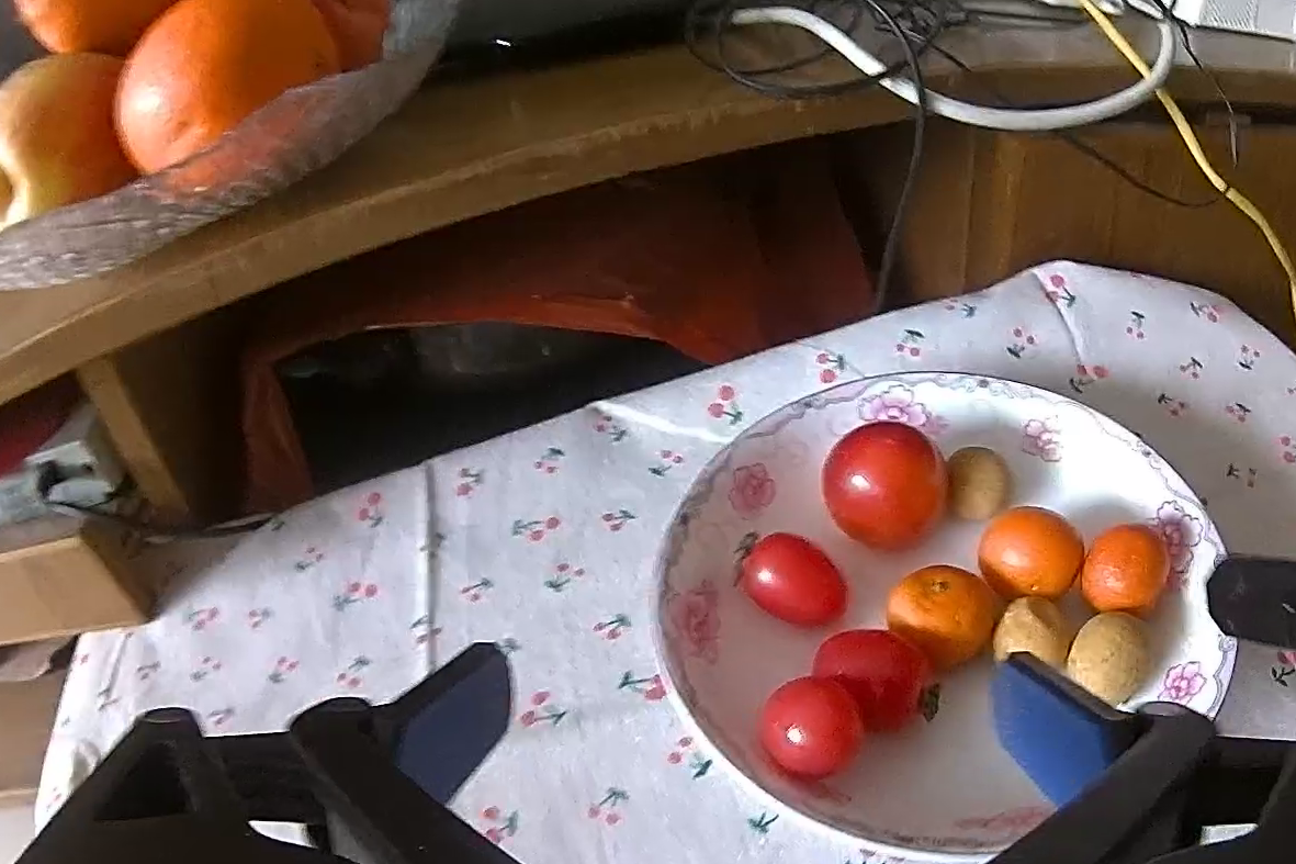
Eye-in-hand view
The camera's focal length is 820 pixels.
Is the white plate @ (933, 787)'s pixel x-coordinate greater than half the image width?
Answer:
Yes.
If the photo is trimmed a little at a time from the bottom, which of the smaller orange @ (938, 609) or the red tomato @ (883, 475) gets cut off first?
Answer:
The smaller orange.
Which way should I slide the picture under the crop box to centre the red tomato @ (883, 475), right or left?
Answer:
Left.
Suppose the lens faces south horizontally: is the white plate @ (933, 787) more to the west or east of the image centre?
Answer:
West.
